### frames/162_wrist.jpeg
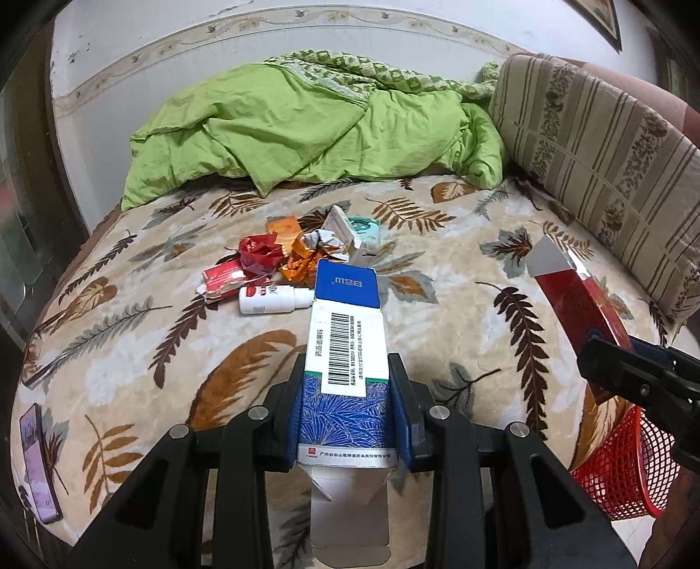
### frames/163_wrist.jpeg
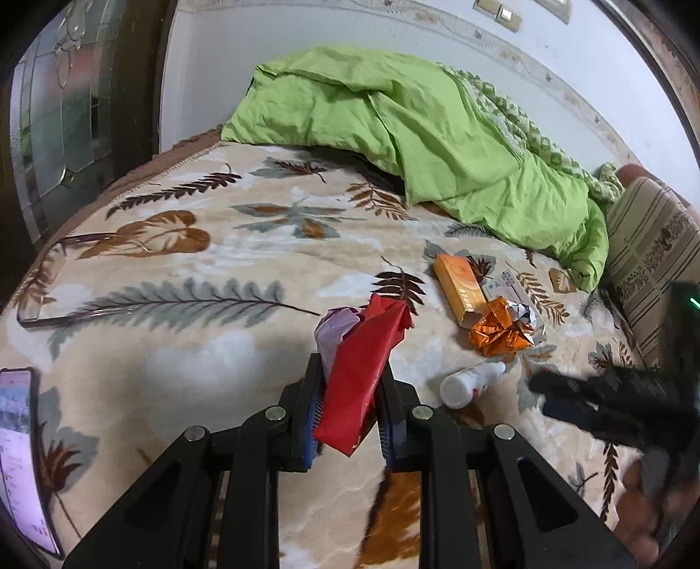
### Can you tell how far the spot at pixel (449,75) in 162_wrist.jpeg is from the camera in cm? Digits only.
74.3

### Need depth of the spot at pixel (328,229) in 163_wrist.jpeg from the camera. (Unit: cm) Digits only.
34.5

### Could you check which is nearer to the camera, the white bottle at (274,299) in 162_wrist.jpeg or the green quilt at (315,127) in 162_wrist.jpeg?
white bottle

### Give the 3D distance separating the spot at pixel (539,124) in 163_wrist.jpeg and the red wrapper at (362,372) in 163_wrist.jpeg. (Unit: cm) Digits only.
104.9

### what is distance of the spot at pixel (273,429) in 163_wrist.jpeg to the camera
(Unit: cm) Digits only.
6.7

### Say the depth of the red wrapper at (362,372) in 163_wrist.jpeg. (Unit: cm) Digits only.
8.9

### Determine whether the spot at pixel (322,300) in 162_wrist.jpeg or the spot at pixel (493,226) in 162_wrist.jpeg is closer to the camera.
spot at pixel (322,300) in 162_wrist.jpeg

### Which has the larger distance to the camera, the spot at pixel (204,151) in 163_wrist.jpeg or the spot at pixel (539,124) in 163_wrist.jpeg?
spot at pixel (539,124) in 163_wrist.jpeg

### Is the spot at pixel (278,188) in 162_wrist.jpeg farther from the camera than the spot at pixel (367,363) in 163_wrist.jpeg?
Yes.

